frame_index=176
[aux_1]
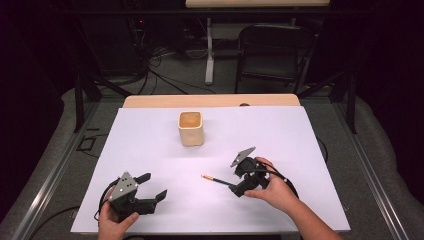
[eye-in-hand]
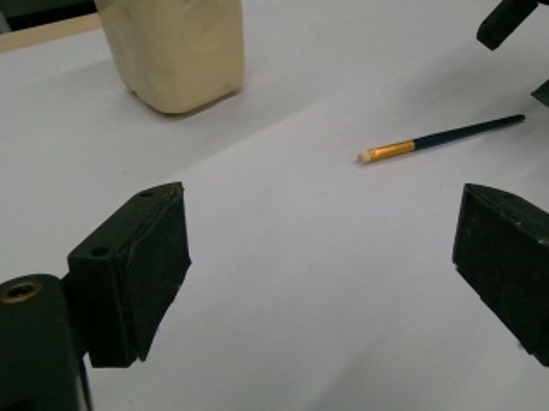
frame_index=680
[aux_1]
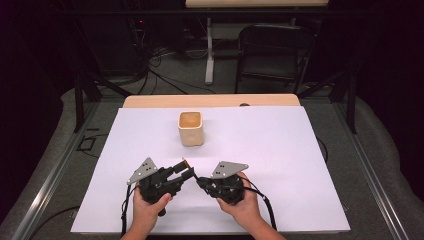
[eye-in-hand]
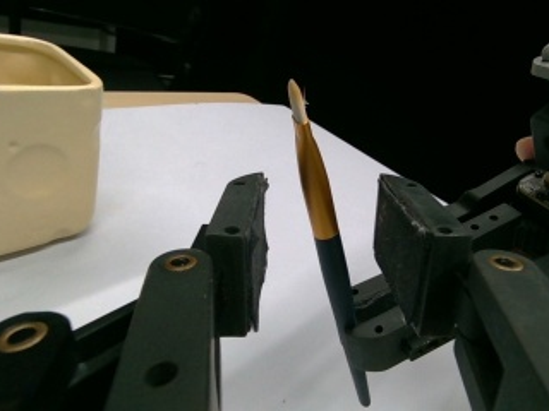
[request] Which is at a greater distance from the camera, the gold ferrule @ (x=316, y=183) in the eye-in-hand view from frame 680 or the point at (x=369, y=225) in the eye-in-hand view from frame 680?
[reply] The point at (x=369, y=225) in the eye-in-hand view from frame 680
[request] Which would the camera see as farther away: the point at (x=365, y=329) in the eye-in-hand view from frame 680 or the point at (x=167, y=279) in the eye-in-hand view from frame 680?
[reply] The point at (x=365, y=329) in the eye-in-hand view from frame 680
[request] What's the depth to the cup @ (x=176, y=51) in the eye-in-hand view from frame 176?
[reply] 24.6cm
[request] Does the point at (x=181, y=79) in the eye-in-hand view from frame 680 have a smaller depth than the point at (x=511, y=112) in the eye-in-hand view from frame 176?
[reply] No
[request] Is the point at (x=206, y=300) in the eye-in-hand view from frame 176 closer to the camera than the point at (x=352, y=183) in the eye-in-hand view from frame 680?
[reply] Yes
